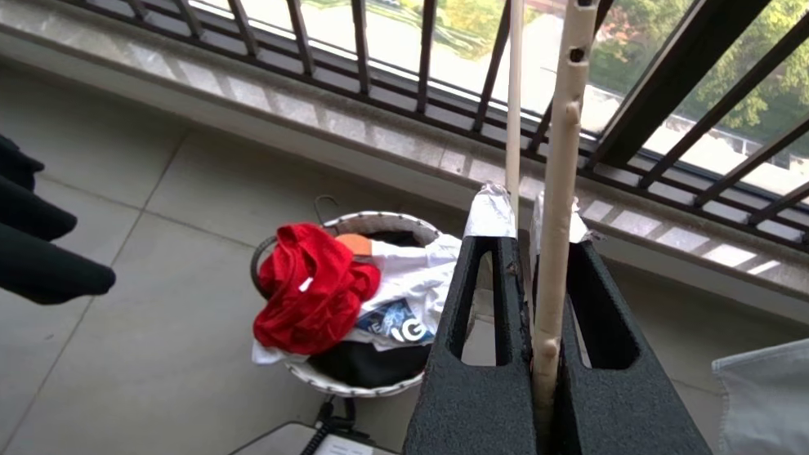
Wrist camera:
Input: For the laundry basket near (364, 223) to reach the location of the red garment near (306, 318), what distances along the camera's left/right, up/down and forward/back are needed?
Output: Left: 6.1 centimetres, down: 16.0 centimetres, back: 17.0 centimetres.
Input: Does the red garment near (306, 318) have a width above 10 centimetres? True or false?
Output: True.
